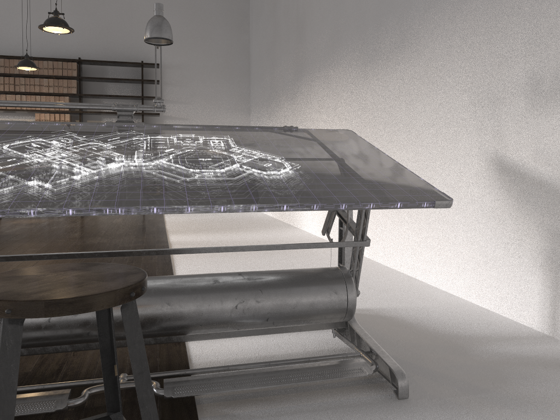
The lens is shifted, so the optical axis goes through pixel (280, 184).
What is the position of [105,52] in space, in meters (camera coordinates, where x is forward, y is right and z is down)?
(8.06, -2.91, -2.20)

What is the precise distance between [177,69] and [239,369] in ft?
24.3

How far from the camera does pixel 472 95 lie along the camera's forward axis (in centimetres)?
261

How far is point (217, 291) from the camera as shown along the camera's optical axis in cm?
159

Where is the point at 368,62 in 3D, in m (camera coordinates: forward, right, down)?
(3.87, 0.71, -0.98)

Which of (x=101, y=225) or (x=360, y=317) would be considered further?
(x=101, y=225)

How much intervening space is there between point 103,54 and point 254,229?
4.48 meters

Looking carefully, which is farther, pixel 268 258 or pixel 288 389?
pixel 268 258

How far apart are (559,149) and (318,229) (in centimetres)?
322

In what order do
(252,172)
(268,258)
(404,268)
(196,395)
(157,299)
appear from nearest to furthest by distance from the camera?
(196,395), (157,299), (252,172), (404,268), (268,258)

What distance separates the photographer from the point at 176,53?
27.4ft

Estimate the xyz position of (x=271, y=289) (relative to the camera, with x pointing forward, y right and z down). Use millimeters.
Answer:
(1630, -29, 353)

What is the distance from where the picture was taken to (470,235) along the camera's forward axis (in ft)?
8.66

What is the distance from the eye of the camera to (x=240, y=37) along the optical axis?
28.3 feet

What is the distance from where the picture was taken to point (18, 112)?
769 cm

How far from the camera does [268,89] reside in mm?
7290

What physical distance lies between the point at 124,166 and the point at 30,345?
614mm

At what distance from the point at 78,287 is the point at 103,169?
0.76m

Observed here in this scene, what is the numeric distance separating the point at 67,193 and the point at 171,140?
64cm

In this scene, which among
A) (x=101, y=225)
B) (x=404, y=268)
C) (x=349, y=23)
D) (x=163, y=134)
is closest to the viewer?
(x=163, y=134)

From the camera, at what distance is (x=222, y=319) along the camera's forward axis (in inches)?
62.3

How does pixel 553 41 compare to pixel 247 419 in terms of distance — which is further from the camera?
pixel 553 41

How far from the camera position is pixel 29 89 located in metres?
7.57
